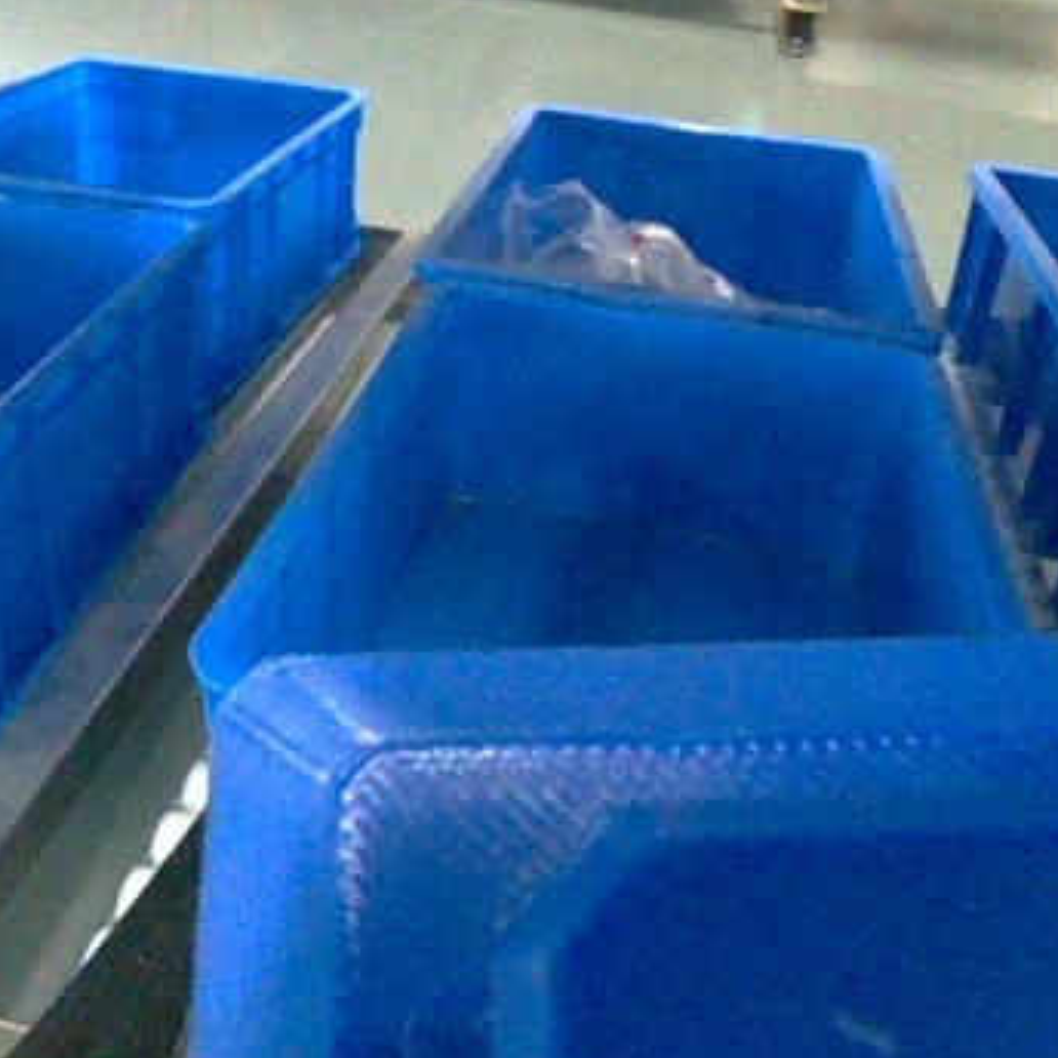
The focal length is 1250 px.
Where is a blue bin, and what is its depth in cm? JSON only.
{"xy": [813, 207], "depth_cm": 118.8}
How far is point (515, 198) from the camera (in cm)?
106.9
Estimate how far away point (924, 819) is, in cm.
6.8
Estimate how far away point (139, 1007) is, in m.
0.076
